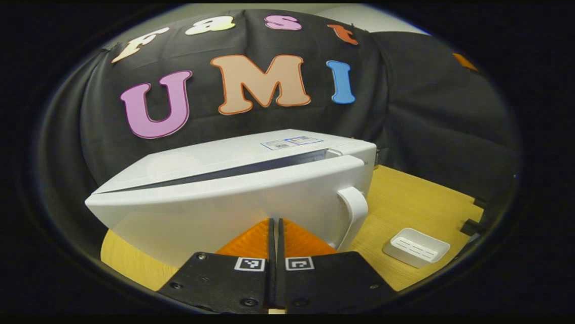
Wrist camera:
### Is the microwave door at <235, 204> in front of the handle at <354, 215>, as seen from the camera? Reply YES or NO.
YES

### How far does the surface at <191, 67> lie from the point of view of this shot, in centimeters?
40.4 centimeters

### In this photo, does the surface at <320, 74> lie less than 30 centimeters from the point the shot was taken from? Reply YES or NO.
NO

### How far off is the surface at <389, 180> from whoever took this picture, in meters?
0.541 meters

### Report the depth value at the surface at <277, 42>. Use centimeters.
49.9 centimeters

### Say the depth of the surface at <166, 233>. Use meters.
0.117 meters

